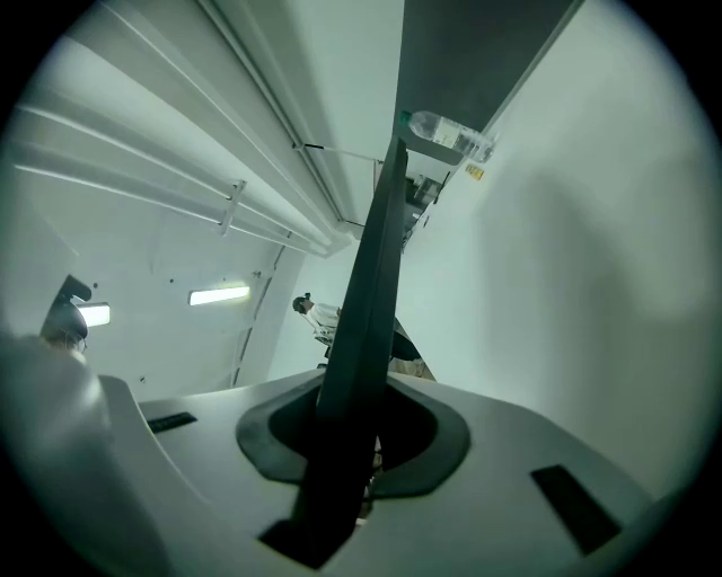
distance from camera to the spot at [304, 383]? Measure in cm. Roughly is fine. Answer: 8 cm
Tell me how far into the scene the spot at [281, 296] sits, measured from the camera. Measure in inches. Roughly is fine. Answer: 139 in
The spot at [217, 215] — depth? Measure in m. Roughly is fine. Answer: 1.00 m
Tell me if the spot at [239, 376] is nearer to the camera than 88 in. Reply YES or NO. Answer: NO
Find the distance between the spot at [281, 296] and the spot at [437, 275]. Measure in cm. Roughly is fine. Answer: 372 cm
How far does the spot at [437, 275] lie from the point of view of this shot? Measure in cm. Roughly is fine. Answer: 34 cm
